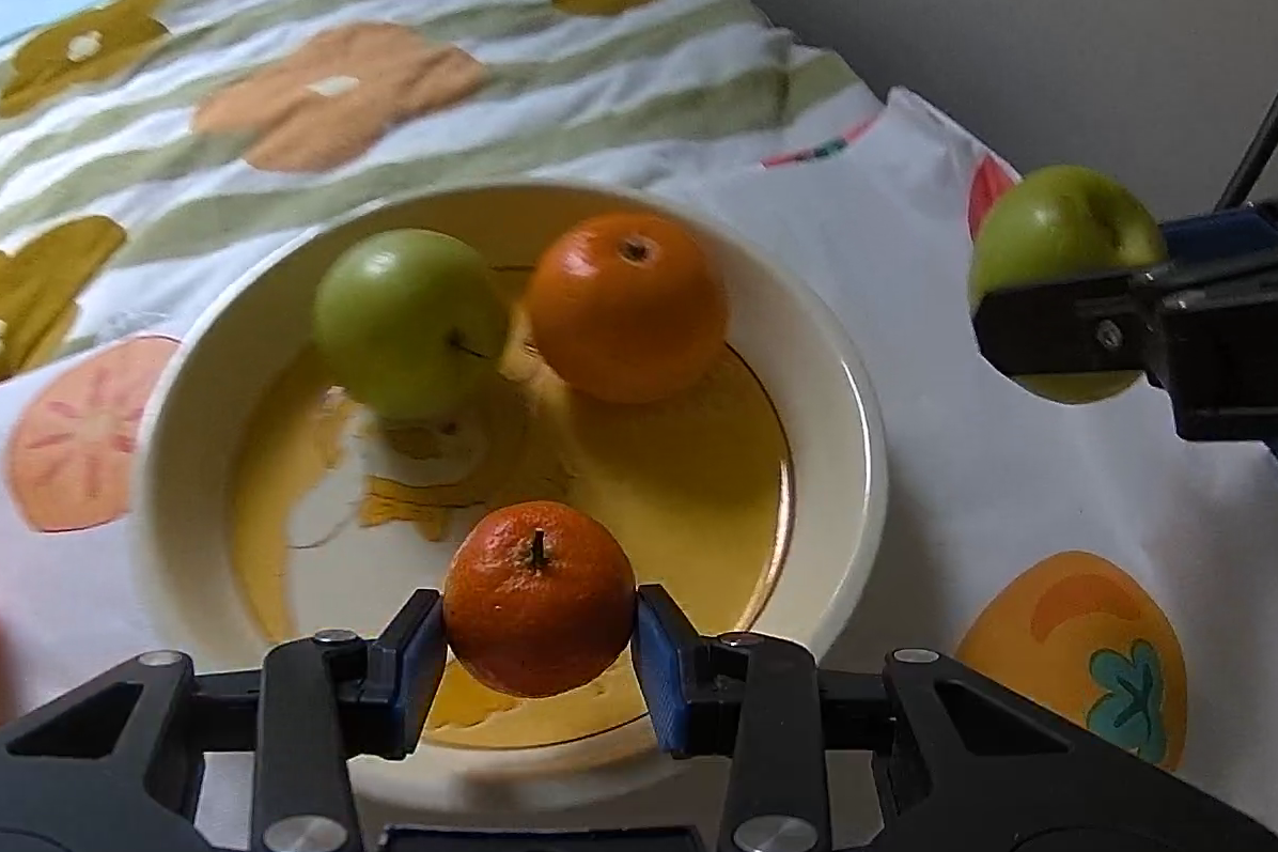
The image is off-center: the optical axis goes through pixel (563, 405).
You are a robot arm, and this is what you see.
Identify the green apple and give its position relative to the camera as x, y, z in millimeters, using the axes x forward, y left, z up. 204, 35, 28
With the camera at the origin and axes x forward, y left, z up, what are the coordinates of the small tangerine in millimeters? 133, 1, -28
